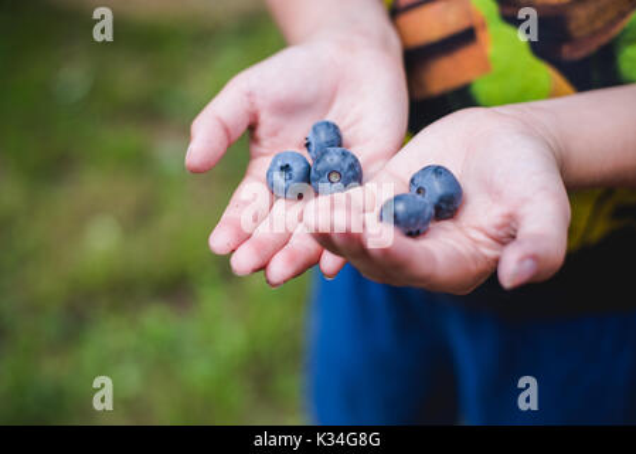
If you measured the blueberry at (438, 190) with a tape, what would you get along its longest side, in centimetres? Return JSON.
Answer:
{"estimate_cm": 1.5}
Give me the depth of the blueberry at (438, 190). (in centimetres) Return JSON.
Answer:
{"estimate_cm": 27.2}
